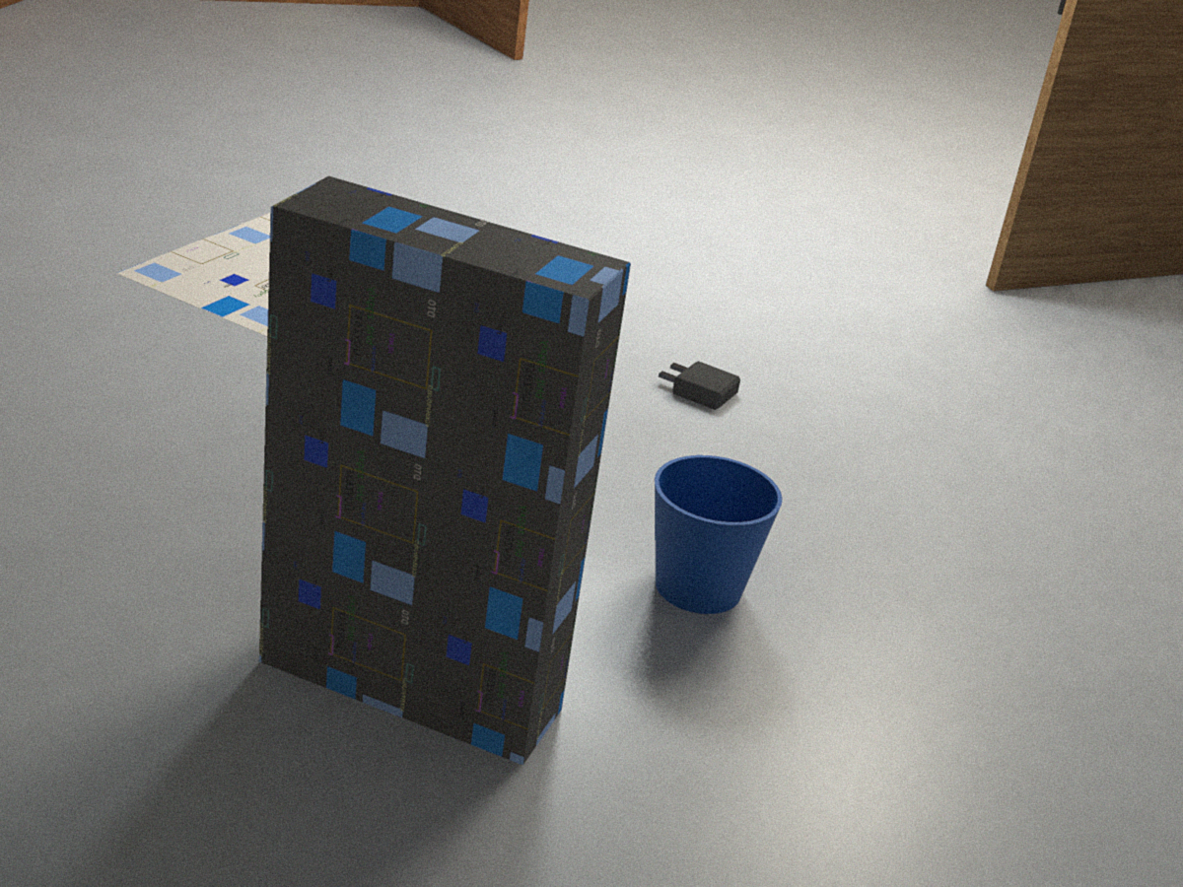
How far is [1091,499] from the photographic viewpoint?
1261 millimetres

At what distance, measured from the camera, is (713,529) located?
100.2 cm

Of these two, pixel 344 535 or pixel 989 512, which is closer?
pixel 344 535

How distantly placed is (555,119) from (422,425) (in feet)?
3.85

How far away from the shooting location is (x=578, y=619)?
40.47 inches

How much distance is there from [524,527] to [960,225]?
1110mm

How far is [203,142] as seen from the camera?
1.70 metres

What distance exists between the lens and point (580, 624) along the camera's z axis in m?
1.02

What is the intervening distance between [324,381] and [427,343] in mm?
73

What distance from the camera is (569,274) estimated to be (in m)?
0.77

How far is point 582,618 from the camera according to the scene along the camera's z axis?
1030 millimetres

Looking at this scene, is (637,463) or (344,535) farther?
(637,463)

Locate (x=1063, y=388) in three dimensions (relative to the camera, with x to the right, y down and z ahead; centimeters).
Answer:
(44.4, -5.2, 143.6)

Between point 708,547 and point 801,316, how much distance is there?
1.773ft

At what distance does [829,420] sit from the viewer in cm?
132.1

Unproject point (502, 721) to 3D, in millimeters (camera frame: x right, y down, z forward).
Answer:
(-52, 162, 889)

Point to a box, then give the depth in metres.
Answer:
(431, 457), 0.825 metres

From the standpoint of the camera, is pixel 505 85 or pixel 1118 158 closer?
pixel 1118 158
